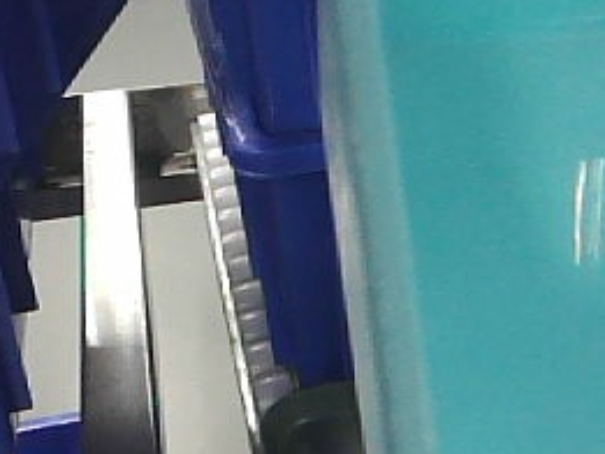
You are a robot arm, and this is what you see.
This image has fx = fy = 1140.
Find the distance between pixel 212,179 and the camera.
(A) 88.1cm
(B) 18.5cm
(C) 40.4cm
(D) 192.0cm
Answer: (A) 88.1cm
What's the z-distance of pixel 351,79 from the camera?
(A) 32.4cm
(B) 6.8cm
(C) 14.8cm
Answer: (C) 14.8cm
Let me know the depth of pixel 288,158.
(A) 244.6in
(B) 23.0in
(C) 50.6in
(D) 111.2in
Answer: (B) 23.0in
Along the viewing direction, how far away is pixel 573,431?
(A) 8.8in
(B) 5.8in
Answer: (A) 8.8in
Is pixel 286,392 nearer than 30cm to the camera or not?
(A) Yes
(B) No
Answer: (B) No
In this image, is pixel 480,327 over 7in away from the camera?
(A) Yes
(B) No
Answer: (A) Yes
